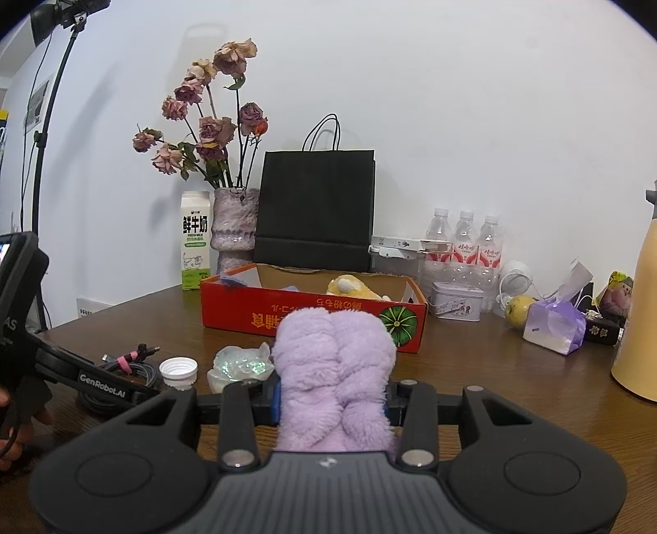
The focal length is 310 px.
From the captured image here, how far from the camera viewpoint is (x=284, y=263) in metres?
0.67

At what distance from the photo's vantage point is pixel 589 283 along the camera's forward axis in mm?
569

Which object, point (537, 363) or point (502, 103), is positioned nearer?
point (537, 363)

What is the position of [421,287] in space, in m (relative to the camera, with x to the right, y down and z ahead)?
(0.208, -0.021, 0.673)

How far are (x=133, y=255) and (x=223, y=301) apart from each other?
73.2 cm

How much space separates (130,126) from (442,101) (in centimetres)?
104.3

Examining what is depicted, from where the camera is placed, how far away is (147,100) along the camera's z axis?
2.564 ft

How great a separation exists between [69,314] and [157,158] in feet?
3.60

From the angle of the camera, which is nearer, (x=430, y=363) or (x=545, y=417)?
(x=545, y=417)

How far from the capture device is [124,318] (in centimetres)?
45.1

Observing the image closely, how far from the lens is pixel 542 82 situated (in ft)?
1.73

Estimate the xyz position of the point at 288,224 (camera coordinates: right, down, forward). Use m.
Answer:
(-0.090, -0.158, 0.655)

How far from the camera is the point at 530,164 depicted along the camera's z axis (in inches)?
23.62

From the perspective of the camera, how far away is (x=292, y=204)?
0.65 metres

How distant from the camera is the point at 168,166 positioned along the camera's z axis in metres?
0.57

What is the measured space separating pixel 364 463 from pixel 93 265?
134.9 centimetres

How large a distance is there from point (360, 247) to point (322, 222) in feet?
0.32

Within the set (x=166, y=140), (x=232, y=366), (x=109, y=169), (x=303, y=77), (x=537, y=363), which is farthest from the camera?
(x=109, y=169)

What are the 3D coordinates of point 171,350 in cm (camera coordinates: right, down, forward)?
(-20.8, 7.1, 36.1)

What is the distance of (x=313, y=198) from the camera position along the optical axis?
63.1cm

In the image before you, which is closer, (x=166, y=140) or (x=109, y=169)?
(x=166, y=140)

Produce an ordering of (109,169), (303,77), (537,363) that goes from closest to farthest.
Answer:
(537,363) < (303,77) < (109,169)

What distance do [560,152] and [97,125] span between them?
1.64 meters
